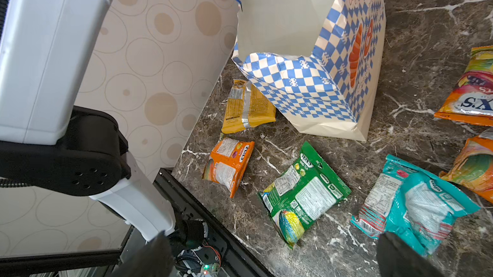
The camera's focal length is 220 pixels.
How far must the fingertips go to be at the checkered paper bag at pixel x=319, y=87 (centimeters)? 20.7 cm
How far must the fingertips go to be at the slippery teal packet (centimeters)? 32.2 cm
